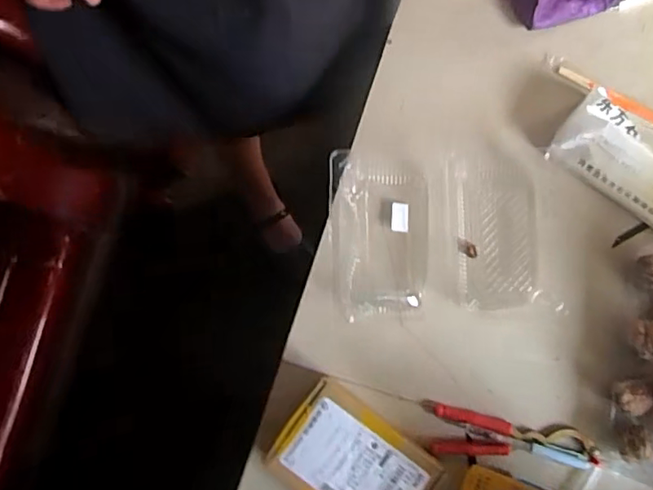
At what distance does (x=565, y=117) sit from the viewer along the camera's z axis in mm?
598

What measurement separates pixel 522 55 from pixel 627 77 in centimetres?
13.0

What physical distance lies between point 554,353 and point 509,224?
0.14 meters

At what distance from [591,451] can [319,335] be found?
30.0 cm

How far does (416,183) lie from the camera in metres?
0.61

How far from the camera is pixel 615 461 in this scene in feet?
1.70

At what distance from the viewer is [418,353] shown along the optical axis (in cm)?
58.5

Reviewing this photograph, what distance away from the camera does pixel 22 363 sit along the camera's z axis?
772 millimetres

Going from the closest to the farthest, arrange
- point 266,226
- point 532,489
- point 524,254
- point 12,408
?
point 532,489, point 524,254, point 12,408, point 266,226

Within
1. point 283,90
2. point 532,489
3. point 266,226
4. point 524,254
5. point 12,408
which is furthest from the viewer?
point 266,226

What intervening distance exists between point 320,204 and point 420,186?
1.231ft

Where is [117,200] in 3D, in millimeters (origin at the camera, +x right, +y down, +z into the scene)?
(-313, -69, 902)

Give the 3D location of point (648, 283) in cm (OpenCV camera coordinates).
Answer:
(33.3, 4.0, 53.5)

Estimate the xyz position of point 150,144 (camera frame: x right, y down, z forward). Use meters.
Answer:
(-0.263, -0.154, 0.887)

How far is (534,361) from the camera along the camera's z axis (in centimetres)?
56.8

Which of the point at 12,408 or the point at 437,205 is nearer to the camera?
the point at 437,205

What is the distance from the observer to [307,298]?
60.3cm

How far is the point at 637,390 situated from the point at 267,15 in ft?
1.69

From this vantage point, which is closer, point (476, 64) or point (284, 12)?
point (284, 12)

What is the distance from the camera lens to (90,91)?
79.8 cm

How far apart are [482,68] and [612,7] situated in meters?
0.18

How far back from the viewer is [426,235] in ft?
1.96

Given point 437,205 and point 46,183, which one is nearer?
point 437,205
